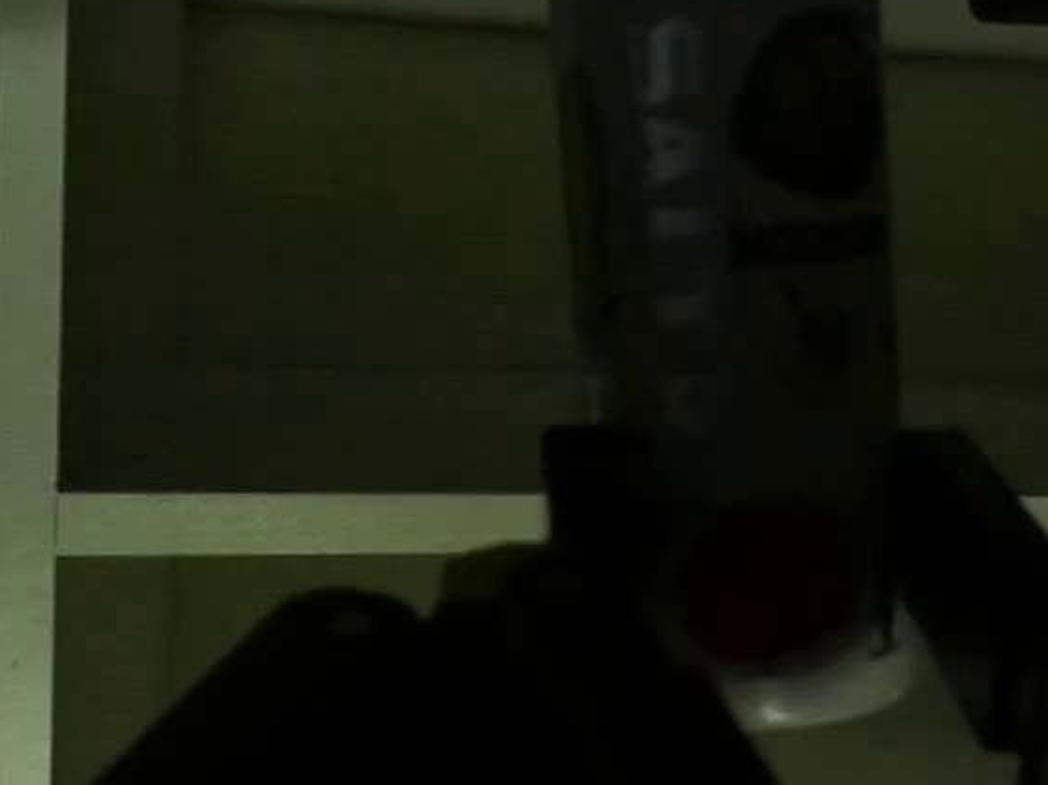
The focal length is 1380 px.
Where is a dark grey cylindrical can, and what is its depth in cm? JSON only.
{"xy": [710, 25], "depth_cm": 15.2}
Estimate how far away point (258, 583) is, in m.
0.656
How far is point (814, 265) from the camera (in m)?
0.156
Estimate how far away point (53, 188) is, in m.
0.273
